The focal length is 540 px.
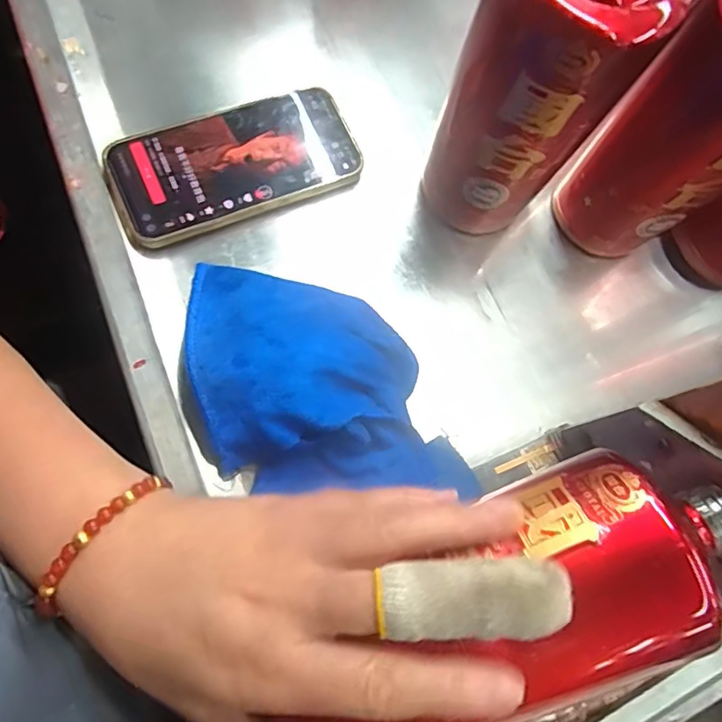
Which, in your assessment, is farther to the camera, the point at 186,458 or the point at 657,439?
the point at 186,458

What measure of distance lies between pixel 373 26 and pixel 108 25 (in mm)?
194

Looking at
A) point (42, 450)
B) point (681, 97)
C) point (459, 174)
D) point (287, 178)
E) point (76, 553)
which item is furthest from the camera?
point (287, 178)

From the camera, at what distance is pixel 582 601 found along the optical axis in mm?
205

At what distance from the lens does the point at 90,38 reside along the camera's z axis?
1.225 feet

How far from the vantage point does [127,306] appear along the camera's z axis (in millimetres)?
331

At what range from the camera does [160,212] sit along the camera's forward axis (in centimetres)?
33.9

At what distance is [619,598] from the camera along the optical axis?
203 mm

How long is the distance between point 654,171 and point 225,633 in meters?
0.310

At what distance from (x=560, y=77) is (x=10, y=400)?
0.925 feet

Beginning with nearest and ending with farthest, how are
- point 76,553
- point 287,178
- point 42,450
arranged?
1. point 76,553
2. point 42,450
3. point 287,178

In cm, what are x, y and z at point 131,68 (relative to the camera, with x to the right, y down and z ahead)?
(-16.3, -20.8, 38.2)

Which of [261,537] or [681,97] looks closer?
[261,537]

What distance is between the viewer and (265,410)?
0.278 meters

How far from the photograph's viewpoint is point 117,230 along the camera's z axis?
342 mm

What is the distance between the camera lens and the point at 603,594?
0.205m

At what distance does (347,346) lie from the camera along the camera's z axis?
0.966ft

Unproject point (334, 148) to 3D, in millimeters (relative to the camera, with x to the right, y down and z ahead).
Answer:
(-18, -144, 364)

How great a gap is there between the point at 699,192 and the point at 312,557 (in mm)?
279

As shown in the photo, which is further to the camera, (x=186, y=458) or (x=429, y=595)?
(x=186, y=458)

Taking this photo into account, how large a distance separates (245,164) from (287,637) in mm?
287

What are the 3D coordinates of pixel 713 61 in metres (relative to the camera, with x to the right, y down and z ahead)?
(0.163, -0.138, 0.248)

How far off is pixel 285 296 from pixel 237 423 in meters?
0.079
